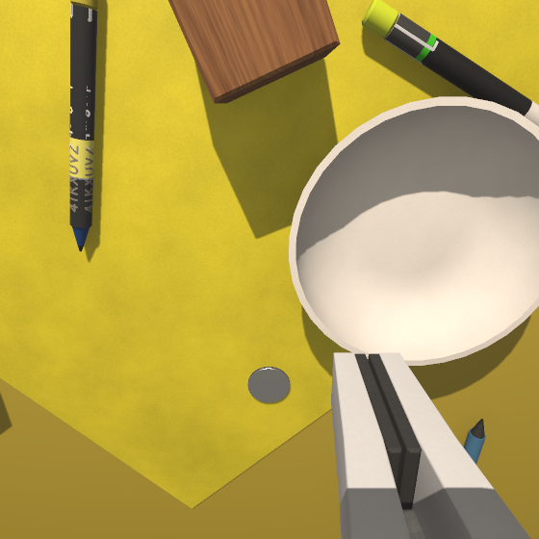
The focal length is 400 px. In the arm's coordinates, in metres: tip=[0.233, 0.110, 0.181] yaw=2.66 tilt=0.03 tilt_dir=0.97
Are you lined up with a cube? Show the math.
Cube: pixel (253, 40)
Spot straight below the gripper: (319, 240)
Error right in the picture ~ -0.027 m
Error up in the picture ~ 0.078 m
Picture right, in the arm's axes = (cos(yaw), sin(yaw)) = (cos(2.66), sin(2.66)) = (-0.886, 0.463)
Picture up, in the arm's axes = (-sin(yaw), cos(yaw)) = (-0.463, -0.886)
Move = error right * picture right + error up * picture up = -0.027 * (-0.886, 0.463) + 0.078 * (-0.463, -0.886) = (-0.012, -0.082) m
New position = tip + move = (0.233, 0.110) + (-0.012, -0.082) = (0.221, 0.028) m
Distance to move = sqrt((-0.012)**2 + (-0.082)**2) = 0.083 m
Lined up (within 0.02 m)? 0.083 >= 0.02, so no
